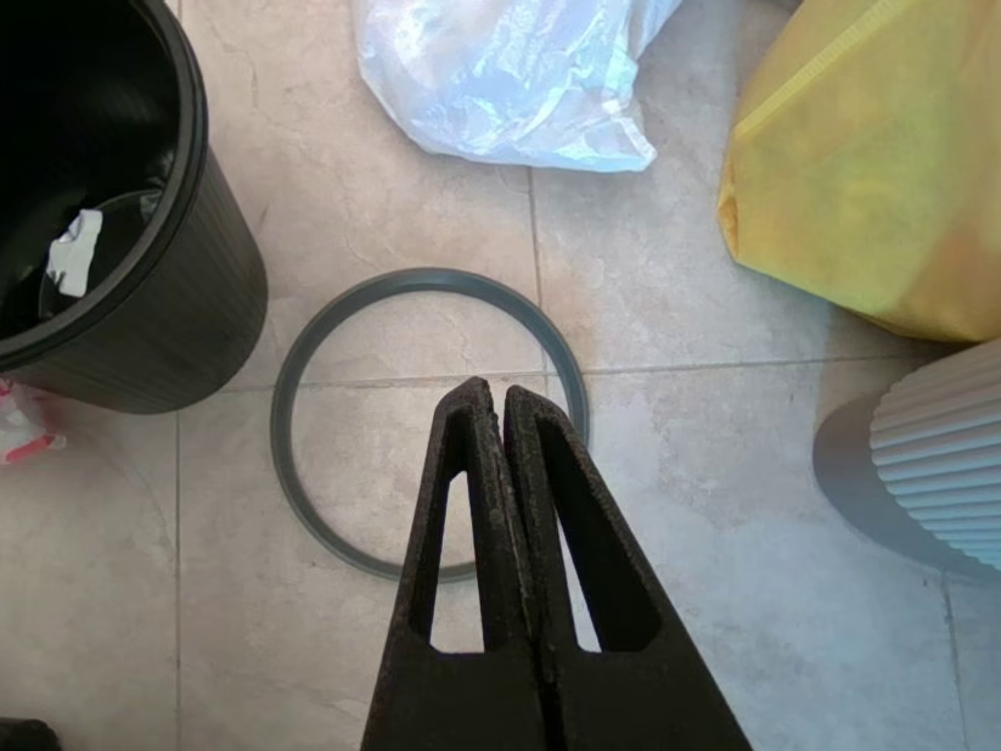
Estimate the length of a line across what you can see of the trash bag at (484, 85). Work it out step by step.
Actual size ~ 20.7 cm
Edge pixels: (370, 85), (633, 85)
Size in pixels = 633 - 370 = 263 px
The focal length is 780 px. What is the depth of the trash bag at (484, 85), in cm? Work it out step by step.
Distance = focal length * actual size / size in pixels = 780 * 20.7 / 263 = 61.4 cm
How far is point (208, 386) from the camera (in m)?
0.618
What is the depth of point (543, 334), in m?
0.633
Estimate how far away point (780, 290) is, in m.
0.638
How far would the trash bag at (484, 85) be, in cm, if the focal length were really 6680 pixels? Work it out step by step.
Distance = focal length * actual size / size in pixels = 6680 * 20.7 / 263 = 525.8 cm
